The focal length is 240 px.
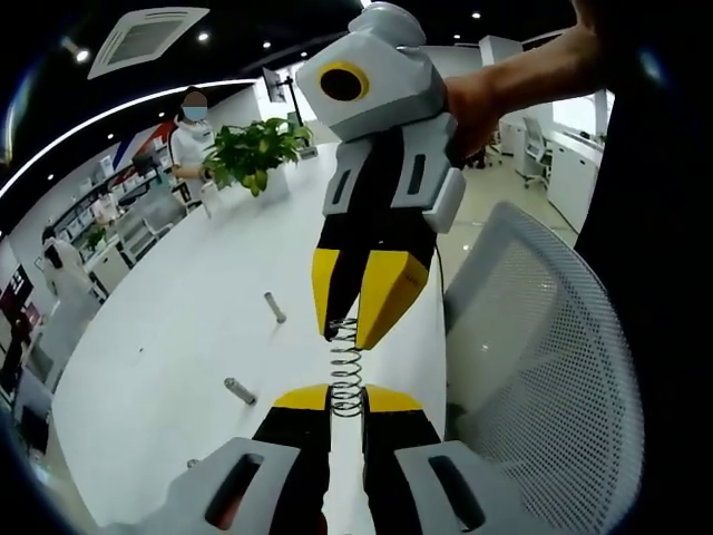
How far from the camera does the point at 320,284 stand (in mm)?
124

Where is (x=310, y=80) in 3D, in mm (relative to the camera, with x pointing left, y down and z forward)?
(22, -108, 94)

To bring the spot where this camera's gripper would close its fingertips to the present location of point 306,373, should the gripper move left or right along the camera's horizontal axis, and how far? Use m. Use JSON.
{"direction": "left", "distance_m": 0.060}

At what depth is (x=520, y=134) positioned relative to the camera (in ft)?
6.726

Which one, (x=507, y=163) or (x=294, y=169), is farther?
(x=507, y=163)

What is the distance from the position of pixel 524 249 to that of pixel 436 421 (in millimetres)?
210

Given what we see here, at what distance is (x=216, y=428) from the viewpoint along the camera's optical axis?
0.749 ft

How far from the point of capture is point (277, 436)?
0.200 feet

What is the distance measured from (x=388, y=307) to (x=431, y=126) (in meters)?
0.097

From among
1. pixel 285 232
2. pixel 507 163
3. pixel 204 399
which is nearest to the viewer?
pixel 204 399

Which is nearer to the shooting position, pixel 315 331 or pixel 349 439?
pixel 349 439

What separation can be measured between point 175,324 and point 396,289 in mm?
505

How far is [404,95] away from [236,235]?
670 mm

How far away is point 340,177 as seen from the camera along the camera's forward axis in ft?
0.464

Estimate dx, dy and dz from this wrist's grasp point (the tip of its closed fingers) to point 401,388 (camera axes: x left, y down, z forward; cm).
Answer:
(-5.5, 6.9, 13.0)

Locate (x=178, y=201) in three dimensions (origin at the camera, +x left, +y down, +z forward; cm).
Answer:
(171.6, -76.2, 180.2)

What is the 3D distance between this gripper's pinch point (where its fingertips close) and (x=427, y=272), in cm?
6.9

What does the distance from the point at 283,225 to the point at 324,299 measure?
1.809ft

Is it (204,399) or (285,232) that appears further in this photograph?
(285,232)

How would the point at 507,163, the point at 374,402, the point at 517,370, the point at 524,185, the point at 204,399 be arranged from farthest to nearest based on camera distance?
the point at 507,163 > the point at 524,185 > the point at 204,399 > the point at 517,370 > the point at 374,402

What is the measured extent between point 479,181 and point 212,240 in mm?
3089

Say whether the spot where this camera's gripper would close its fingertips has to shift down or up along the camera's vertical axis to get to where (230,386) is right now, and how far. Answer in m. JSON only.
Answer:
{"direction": "down", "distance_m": 0.065}

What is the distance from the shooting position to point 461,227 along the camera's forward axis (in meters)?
1.860

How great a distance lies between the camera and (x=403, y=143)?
0.384 ft

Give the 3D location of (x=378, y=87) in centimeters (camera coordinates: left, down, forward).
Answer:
(-1.4, -9.7, 9.1)

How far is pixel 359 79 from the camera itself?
0.089 metres

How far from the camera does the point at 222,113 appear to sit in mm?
4357
